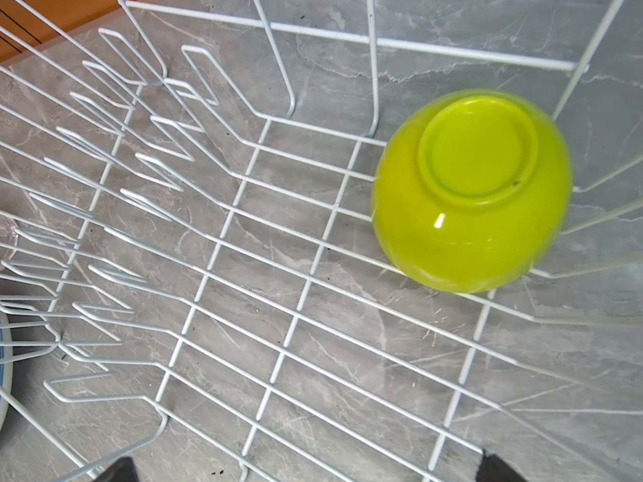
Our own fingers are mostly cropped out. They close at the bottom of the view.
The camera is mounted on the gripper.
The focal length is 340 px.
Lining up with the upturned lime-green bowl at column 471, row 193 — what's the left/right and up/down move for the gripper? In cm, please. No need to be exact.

8 centimeters right and 5 centimeters up in the end effector's frame.

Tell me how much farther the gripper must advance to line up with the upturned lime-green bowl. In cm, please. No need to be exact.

10 centimeters forward.

